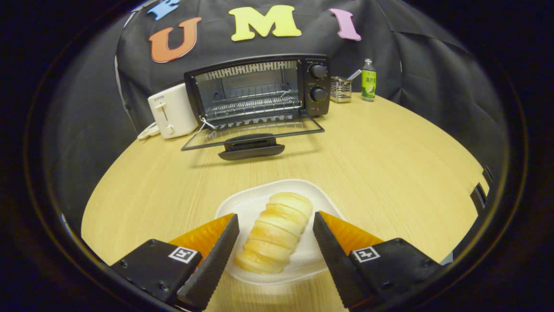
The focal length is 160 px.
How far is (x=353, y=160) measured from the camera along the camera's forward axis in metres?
0.243

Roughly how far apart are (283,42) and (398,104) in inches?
35.37

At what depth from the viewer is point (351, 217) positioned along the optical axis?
161 mm

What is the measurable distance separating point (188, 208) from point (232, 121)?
245mm

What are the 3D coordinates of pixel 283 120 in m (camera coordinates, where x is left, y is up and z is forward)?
(-0.017, 0.098, 0.368)

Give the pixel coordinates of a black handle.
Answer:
(252,141)

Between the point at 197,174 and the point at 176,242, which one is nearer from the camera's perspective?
the point at 176,242

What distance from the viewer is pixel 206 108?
354 mm

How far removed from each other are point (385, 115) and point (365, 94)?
0.560 ft

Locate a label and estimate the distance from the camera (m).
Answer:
(368, 80), 0.455 m

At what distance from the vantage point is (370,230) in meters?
0.139

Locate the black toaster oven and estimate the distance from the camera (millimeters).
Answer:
(257, 89), 494 millimeters

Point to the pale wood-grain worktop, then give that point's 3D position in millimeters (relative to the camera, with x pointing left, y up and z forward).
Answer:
[374, 157], at (-172, -3, 241)

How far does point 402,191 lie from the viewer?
0.565 feet

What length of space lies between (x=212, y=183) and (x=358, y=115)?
1.349ft

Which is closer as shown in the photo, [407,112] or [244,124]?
[244,124]

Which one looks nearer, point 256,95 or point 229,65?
point 229,65

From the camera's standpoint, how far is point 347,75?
70.1 cm

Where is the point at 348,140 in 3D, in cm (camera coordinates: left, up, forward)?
(-14.3, 3.6, 29.2)

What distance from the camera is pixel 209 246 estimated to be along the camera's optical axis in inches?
3.33

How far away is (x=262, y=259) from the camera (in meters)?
0.105

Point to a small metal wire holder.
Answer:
(340, 89)

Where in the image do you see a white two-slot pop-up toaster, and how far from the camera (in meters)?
(173, 110), 0.329 meters
